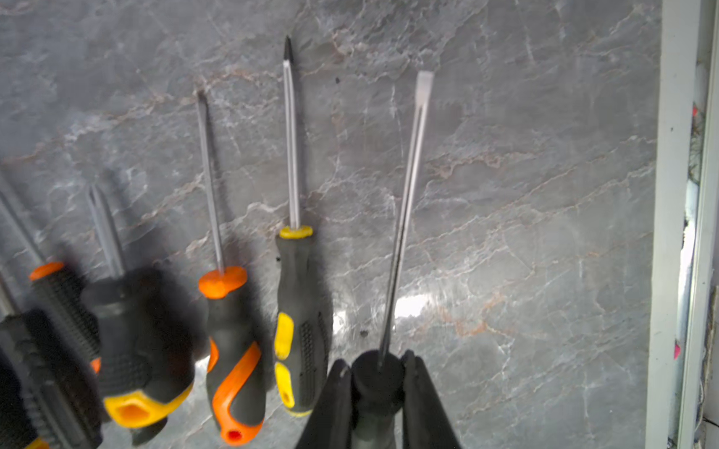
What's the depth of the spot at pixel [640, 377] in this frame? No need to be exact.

6 in.

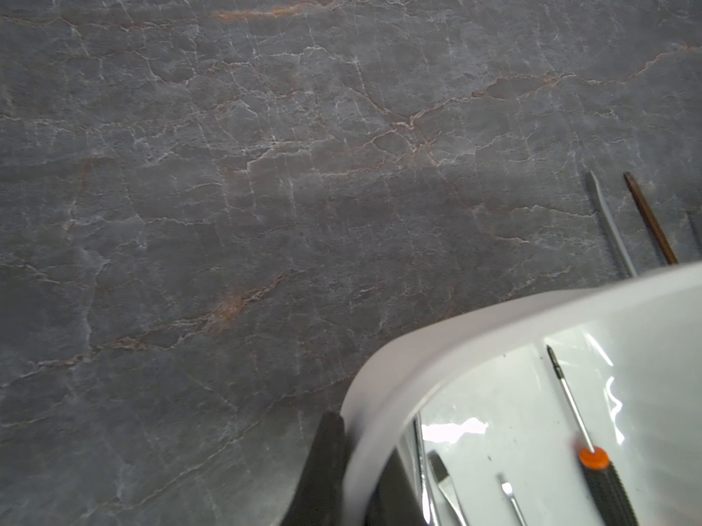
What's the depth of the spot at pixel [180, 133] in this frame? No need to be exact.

6 in.

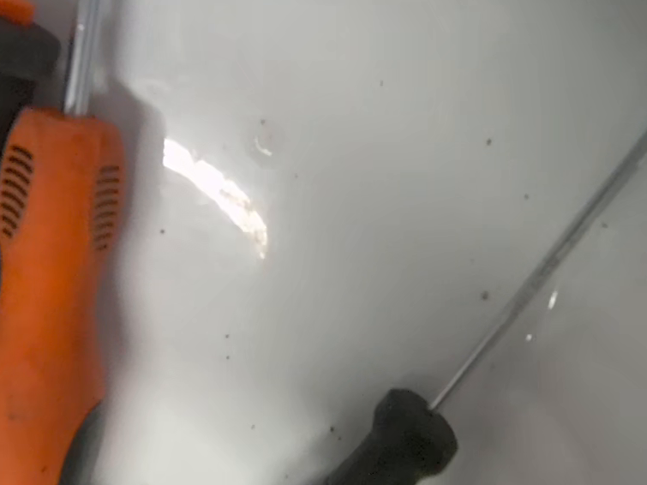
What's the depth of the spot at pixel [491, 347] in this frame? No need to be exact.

5 in.

